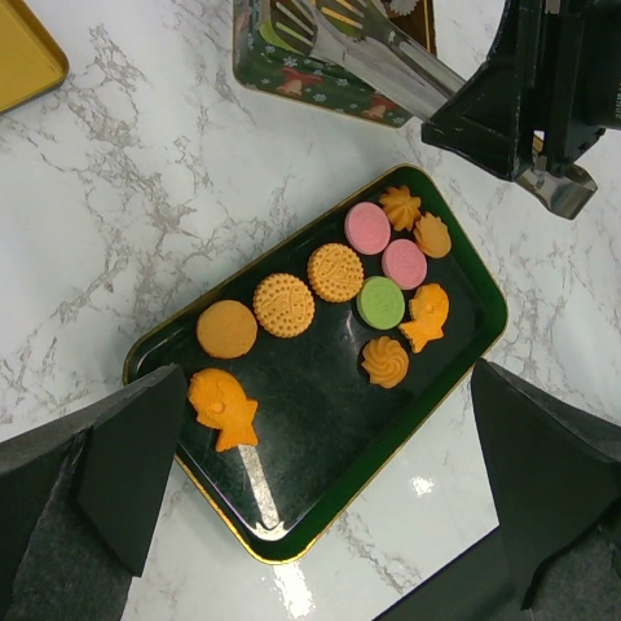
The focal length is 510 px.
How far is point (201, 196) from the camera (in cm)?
37.6
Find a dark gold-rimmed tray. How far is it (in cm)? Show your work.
Location: (299, 519)
Edge pixels: (261, 257), (394, 450)
Span in pixels = √((394 - 261)² + (450 - 257)²) = 234 px
Actual span ≈ 18.1 cm
Distance from the camera = focal length · actual span / span in pixels = 510 · 18.1 / 234 = 39.4 cm
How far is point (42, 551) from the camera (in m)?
0.077
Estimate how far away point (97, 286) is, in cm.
33.2
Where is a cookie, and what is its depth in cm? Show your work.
Location: (335, 272)
Edge pixels: (335, 243), (335, 302)
Span in pixels = 302 - 243 = 59 px
Actual span ≈ 4.7 cm
Distance from the camera = focal length · actual span / span in pixels = 510 · 4.7 / 59 = 40.6 cm
